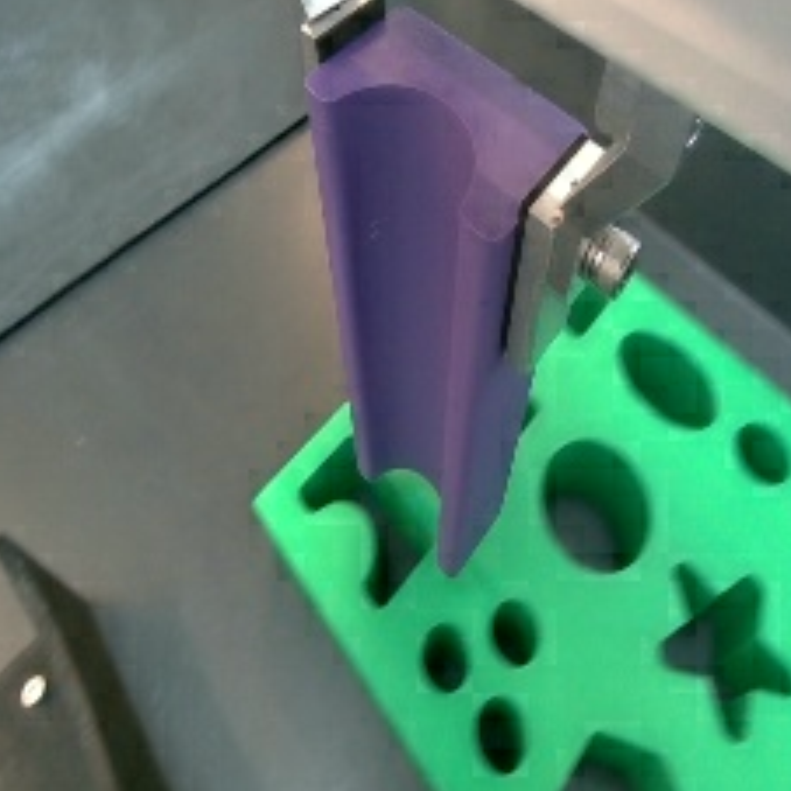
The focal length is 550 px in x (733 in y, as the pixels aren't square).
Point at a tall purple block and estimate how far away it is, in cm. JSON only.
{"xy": [432, 152], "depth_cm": 12.5}
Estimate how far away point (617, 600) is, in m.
0.24
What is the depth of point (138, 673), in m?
0.28
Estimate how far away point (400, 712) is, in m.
0.22
